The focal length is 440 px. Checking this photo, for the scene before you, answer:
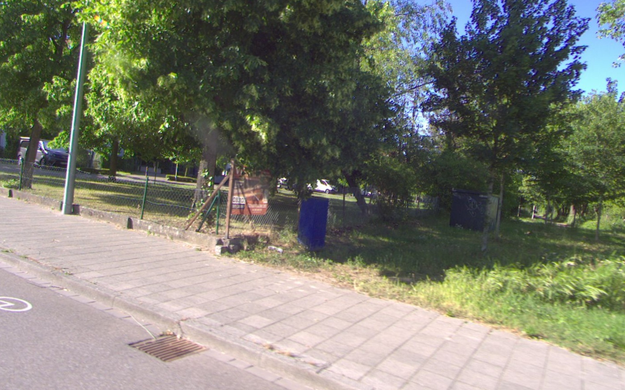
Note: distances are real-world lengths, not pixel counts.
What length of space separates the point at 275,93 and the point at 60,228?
4680 millimetres

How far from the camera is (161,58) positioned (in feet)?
23.3

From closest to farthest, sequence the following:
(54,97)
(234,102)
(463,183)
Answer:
(234,102) < (54,97) < (463,183)

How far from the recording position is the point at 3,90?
10688 millimetres

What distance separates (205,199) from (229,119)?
233cm

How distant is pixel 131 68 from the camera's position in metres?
6.59

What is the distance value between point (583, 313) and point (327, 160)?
4558 millimetres

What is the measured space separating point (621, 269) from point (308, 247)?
5.05 metres

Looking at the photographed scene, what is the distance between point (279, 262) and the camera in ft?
23.8

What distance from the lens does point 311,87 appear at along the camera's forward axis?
7702 millimetres

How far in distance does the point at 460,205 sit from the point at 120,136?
1422cm

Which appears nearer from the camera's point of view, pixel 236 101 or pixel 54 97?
pixel 236 101

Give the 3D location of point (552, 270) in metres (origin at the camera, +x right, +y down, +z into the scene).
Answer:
(3.74, 1.14, 6.94)

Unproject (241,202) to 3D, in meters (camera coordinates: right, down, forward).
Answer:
(-1.25, 0.13, 7.82)

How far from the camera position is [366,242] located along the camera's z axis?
34.3 feet

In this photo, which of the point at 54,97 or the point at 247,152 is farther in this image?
the point at 54,97

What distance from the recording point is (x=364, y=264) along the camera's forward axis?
25.7 ft

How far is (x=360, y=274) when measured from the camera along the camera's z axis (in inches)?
287

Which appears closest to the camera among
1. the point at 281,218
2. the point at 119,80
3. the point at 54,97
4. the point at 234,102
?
the point at 119,80

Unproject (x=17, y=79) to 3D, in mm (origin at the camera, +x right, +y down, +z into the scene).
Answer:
(-7640, -2876, 11407)

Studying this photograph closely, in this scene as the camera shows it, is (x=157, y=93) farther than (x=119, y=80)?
Yes

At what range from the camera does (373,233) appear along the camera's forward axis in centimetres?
1260

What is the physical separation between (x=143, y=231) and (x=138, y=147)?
18373 mm
